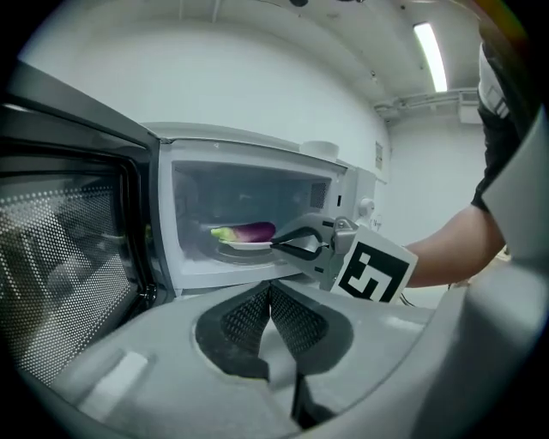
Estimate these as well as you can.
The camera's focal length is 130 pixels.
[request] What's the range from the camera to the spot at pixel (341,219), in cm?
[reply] 14.3
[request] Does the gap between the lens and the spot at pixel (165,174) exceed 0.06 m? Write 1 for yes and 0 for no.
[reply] 1
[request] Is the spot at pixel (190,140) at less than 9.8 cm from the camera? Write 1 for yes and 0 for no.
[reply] 0
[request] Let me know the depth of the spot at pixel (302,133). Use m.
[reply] 1.284
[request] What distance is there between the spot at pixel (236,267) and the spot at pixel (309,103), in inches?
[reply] 73.1
